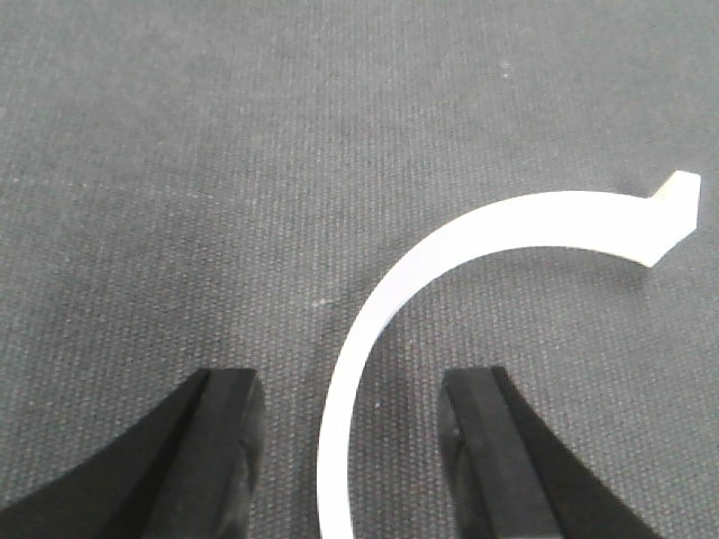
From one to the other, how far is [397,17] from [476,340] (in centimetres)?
14.4

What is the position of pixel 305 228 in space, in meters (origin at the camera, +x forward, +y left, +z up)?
(0.190, 0.014, 0.007)

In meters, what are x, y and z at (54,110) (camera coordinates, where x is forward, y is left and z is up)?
(0.201, 0.105, 0.050)

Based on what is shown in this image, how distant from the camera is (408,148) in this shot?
209mm

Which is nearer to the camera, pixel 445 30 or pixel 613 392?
pixel 613 392

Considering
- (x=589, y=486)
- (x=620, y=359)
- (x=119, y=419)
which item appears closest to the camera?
(x=589, y=486)

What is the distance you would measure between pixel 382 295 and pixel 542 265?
68mm

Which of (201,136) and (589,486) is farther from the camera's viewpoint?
(201,136)

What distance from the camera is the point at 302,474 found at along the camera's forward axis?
0.15m

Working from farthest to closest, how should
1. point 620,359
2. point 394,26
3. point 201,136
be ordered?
point 394,26 > point 201,136 > point 620,359

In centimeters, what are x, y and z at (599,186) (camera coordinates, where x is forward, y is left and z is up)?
(21.0, -9.6, 2.4)

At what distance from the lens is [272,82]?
216 millimetres

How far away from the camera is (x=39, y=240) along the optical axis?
0.589 feet

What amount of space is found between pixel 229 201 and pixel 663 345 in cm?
15.4

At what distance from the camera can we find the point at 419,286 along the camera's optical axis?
0.18m

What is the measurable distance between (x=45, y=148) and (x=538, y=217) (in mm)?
170

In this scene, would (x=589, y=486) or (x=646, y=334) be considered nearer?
(x=589, y=486)

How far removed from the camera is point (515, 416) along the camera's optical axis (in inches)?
3.60

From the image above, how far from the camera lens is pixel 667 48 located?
24.8 cm

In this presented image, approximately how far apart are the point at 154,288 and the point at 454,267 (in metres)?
0.10

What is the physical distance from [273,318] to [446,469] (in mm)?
88

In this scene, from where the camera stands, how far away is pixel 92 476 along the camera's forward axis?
0.251ft

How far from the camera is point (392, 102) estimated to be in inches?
8.58
